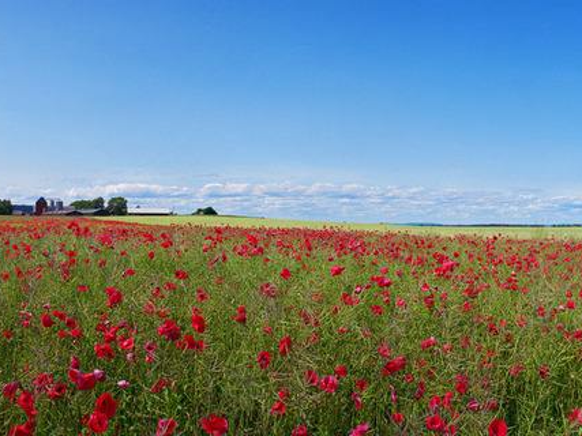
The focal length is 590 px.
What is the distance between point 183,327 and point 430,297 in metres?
1.63

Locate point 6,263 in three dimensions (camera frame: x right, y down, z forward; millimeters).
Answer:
(-2913, 471, 5665)

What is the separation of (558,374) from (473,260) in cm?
444

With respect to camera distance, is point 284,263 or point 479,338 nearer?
point 479,338

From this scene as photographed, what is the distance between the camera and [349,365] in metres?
3.20

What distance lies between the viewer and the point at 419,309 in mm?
4298

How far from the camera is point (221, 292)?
165 inches

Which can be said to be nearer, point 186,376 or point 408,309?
point 186,376

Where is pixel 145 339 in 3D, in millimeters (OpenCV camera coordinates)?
(-800, 670, 3138)

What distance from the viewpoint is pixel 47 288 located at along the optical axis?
4.18m

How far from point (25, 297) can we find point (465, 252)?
23.1 ft

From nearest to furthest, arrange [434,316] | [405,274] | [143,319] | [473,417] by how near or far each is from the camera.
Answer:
[473,417] → [143,319] → [434,316] → [405,274]

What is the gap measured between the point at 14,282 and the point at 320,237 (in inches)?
289

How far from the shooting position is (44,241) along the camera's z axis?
7901mm

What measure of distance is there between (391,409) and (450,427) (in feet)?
1.84

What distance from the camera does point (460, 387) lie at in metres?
2.58

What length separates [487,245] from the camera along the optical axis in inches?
391

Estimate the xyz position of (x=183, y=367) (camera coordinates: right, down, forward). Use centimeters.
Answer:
(-52, 71, 276)

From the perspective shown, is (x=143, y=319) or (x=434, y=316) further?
(x=434, y=316)

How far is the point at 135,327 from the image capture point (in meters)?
3.06

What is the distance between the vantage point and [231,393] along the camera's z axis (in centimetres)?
243

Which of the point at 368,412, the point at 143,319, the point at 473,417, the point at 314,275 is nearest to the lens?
the point at 473,417

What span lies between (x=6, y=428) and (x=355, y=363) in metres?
1.74
